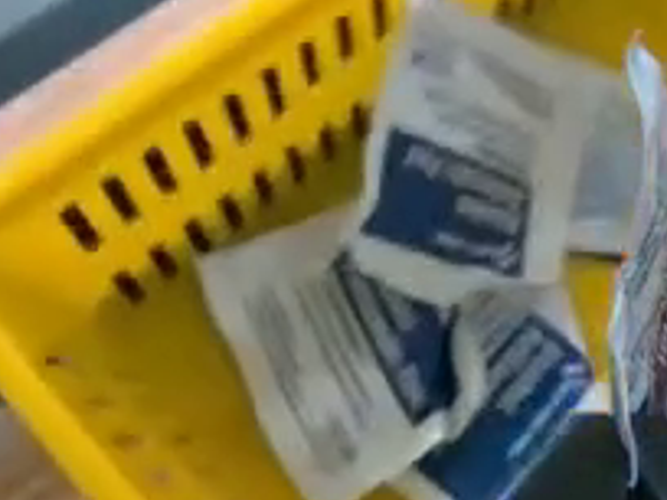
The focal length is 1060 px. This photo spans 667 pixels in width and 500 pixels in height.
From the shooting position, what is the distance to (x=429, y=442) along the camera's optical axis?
174 mm

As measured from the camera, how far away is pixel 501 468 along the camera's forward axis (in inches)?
6.93

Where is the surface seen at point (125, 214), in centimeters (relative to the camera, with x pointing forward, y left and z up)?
(17.0, 3.1, 0.5)

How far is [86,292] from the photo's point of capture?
174 mm

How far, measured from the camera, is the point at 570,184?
19.4 cm

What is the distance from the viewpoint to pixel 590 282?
0.193m

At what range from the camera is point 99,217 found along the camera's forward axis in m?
0.164

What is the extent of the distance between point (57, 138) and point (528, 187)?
0.265ft

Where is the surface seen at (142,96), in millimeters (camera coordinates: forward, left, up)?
(153, 25, 21)

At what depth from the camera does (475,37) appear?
18.4 centimetres

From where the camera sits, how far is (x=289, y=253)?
194 millimetres

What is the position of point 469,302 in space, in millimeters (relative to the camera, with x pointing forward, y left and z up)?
(186, -24, -9)

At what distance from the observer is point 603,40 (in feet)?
0.686
